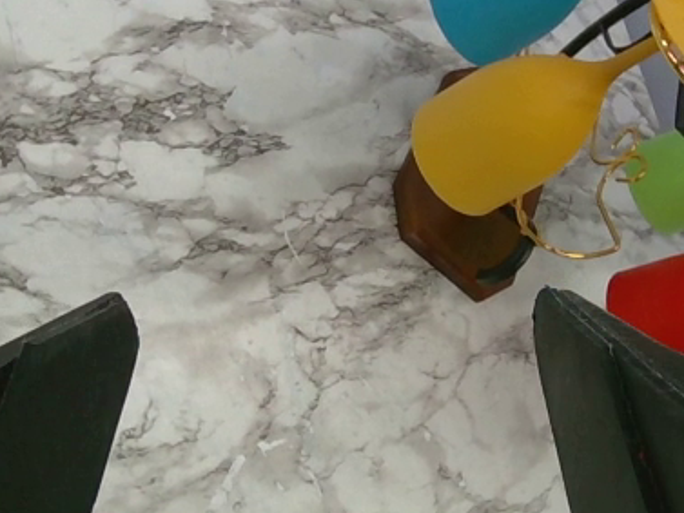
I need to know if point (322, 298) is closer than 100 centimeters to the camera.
yes
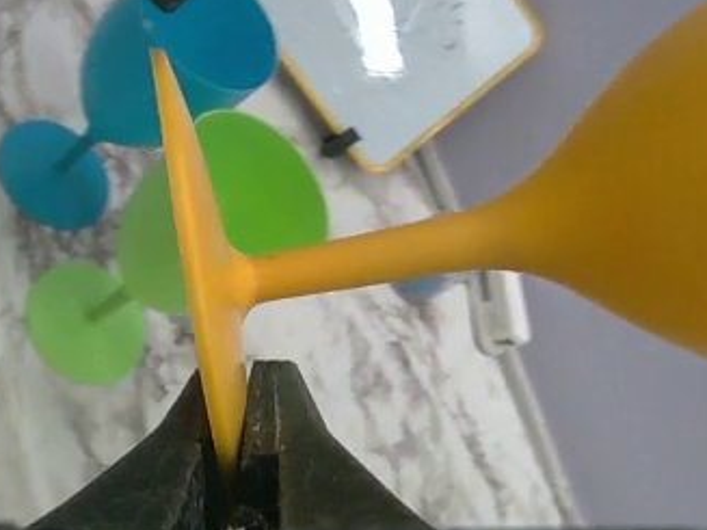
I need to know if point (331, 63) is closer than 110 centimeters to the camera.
yes
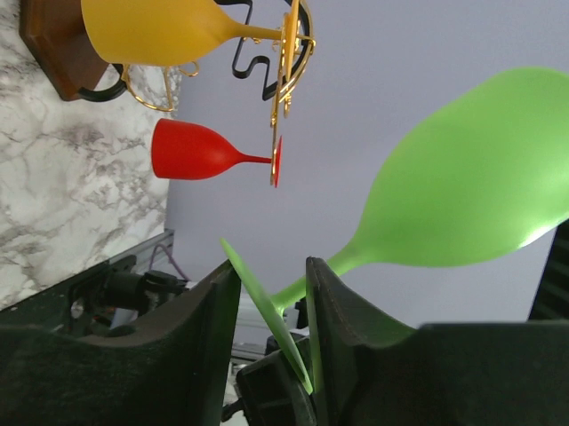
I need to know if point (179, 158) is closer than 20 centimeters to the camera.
no
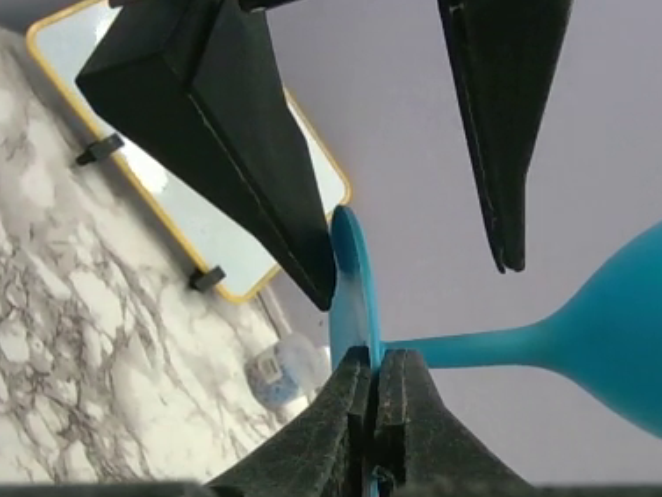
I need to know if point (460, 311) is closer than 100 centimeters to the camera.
yes
